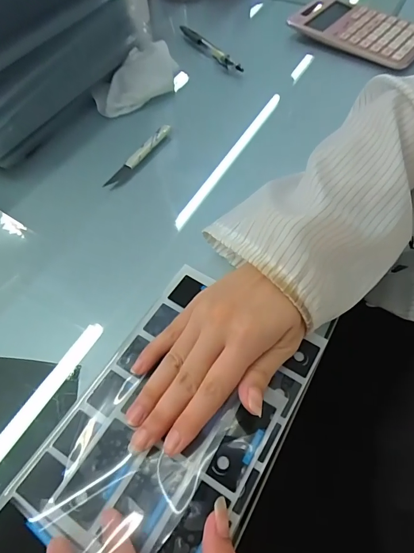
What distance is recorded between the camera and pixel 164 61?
472 mm

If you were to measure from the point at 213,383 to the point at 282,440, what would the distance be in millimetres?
67

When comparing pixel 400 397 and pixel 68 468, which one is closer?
pixel 68 468

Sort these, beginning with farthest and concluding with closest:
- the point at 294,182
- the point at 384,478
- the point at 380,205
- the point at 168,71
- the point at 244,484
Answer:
the point at 168,71, the point at 384,478, the point at 294,182, the point at 380,205, the point at 244,484

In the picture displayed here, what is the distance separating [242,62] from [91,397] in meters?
0.787

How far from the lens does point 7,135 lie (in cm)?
36.4

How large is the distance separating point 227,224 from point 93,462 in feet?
0.658

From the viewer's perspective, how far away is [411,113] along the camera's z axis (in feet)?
0.955

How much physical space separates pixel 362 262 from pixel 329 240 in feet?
0.130

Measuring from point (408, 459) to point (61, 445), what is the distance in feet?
1.207

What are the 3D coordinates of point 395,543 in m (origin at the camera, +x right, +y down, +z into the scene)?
(0.190, 0.268, 0.372)

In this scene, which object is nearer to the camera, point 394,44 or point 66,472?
point 66,472

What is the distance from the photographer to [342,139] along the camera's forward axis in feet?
1.063

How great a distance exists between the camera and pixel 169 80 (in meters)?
0.470

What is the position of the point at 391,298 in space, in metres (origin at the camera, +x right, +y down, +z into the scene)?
(0.195, 0.023, 0.391)

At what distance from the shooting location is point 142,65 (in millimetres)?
472

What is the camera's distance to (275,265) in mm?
254

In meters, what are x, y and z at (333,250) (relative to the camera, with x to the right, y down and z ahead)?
(0.090, -0.019, 0.264)

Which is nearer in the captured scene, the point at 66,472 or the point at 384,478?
the point at 66,472

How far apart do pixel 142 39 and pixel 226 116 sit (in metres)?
0.542

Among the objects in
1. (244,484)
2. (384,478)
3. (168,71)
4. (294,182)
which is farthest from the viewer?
(168,71)

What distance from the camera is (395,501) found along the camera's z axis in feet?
1.293

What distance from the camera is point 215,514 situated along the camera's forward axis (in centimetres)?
21.6
